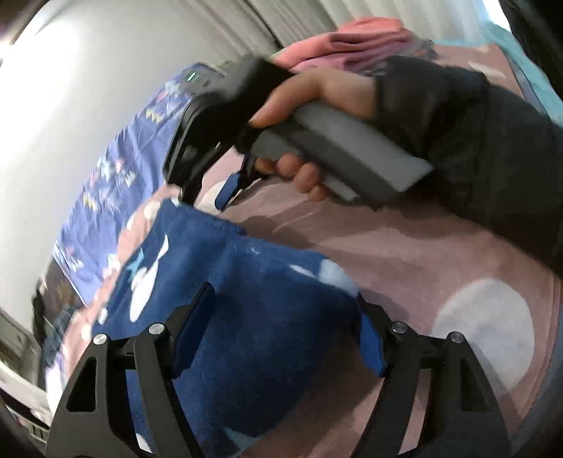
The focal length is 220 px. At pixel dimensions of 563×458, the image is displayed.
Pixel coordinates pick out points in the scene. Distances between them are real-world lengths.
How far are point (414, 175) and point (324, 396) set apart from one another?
0.420 ft

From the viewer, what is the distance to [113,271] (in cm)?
71.7

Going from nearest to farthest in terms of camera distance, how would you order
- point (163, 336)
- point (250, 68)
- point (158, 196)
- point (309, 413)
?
point (163, 336), point (309, 413), point (250, 68), point (158, 196)

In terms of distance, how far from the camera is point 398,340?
6.3cm

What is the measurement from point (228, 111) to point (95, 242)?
4.003 feet

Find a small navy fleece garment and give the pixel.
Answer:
[225,299]

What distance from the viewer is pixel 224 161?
0.36 metres

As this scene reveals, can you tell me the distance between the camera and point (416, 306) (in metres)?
0.10

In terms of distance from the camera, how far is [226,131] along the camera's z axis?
0.14 m

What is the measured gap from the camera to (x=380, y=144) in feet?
0.34

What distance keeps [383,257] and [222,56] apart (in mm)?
1712

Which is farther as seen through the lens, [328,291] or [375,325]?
[328,291]

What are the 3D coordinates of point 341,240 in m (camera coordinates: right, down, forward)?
(0.044, 0.009, 0.149)

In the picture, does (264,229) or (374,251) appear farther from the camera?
(264,229)

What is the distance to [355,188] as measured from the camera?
119mm

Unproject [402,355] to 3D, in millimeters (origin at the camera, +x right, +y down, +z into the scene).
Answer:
(41, 42, 55)

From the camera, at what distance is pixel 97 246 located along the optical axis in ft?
2.85

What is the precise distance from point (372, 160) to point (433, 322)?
3.71 inches
